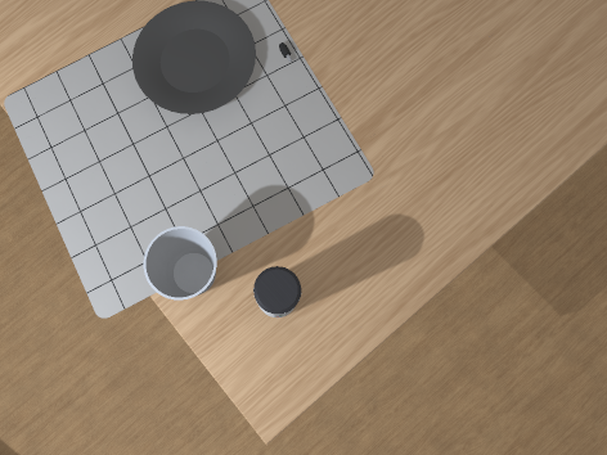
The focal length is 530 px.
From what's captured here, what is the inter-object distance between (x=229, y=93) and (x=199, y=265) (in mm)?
253

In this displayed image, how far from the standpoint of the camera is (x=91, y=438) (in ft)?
4.764

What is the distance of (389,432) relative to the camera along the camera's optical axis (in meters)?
1.506

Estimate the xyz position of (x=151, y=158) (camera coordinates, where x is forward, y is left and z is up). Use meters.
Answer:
(0.752, 0.223, 0.100)

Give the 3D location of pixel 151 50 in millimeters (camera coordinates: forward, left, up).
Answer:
(774, 230, 267)

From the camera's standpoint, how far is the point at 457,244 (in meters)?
0.752

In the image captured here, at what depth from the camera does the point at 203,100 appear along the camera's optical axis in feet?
2.497

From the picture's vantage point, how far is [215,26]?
78.9 centimetres

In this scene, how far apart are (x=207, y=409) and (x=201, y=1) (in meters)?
1.109

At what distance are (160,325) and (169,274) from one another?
2.916ft

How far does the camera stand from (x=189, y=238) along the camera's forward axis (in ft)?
2.165

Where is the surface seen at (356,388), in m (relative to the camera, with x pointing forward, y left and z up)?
(1.523, -0.139, -0.445)

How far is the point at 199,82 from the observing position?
2.541ft

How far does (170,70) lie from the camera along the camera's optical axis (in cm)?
77.6

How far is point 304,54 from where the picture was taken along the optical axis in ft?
2.613
